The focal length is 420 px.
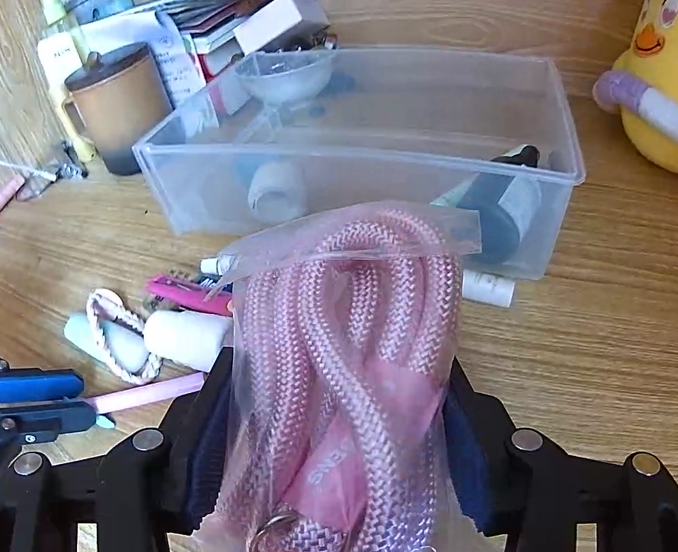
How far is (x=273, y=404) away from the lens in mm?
98

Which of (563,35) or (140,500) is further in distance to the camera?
(563,35)

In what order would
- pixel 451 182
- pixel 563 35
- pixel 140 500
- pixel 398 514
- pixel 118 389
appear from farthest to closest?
pixel 563 35 → pixel 118 389 → pixel 451 182 → pixel 398 514 → pixel 140 500

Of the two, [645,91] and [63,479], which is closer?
[63,479]

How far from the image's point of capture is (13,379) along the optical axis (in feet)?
0.543

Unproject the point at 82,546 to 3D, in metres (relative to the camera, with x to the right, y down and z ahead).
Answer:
(-0.121, 0.130, 0.142)

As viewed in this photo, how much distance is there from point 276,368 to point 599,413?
15.0 centimetres

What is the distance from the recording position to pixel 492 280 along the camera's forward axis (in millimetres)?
204

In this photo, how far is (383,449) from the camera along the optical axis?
0.272ft

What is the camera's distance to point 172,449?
7.5 centimetres

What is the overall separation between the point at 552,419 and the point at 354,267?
0.122m

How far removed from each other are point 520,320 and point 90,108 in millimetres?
378

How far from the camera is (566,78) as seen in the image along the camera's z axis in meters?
0.345

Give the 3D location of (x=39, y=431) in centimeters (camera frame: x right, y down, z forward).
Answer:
(-13.9, 7.4, 15.0)

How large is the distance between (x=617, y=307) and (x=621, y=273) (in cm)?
2.6

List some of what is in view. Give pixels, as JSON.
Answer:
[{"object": "clear plastic bin", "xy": [560, 123]}]

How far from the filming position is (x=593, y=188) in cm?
26.0

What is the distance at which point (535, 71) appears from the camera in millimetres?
259
